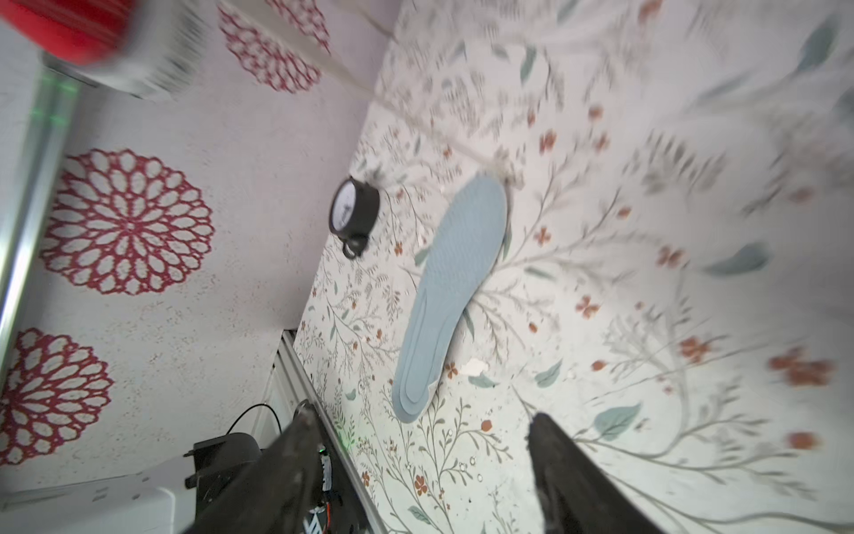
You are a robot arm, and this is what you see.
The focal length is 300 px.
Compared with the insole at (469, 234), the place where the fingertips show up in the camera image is lower.
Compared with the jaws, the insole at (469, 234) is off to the right.
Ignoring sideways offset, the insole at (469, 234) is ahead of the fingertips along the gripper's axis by 21.1 centimeters.
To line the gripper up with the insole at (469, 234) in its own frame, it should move 4.3 centimeters to the right and 2.1 centimeters down.
